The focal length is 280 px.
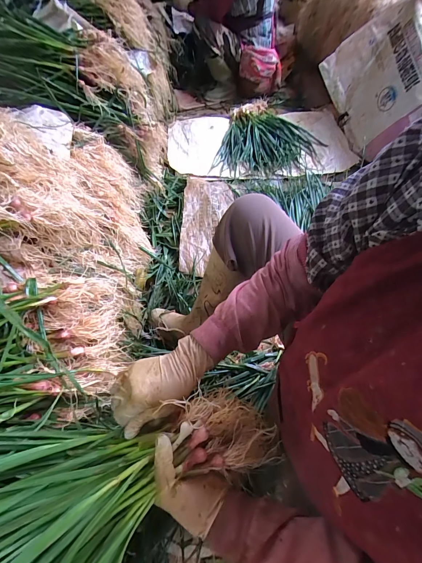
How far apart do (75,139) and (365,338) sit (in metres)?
0.76

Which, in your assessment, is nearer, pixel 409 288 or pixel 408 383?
pixel 408 383

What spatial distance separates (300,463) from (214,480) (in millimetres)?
106

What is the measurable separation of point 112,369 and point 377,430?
43.4 centimetres

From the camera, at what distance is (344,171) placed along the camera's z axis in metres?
1.25

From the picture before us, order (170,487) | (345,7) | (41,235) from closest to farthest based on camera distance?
(170,487), (41,235), (345,7)

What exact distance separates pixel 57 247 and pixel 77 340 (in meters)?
0.20

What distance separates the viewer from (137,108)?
2.726 feet

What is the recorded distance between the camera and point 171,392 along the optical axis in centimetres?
34.8

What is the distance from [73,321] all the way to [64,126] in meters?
0.49

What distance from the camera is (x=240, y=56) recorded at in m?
1.56

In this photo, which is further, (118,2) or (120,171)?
(118,2)

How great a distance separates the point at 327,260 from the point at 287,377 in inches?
5.39

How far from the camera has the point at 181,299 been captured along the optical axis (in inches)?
34.06

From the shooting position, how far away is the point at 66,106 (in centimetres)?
74.6

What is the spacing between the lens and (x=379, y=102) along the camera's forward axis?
3.924 feet

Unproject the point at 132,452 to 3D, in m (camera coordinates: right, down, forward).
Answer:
(-0.096, 0.208, 0.348)

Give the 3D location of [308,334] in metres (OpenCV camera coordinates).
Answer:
(0.099, 0.054, 0.289)

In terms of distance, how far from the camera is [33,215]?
1.658 ft

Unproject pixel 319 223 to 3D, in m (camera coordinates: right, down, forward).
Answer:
(0.121, -0.065, 0.317)

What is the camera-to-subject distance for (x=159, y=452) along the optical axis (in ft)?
1.03

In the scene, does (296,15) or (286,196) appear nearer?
(286,196)

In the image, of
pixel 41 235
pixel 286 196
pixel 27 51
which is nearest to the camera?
pixel 41 235
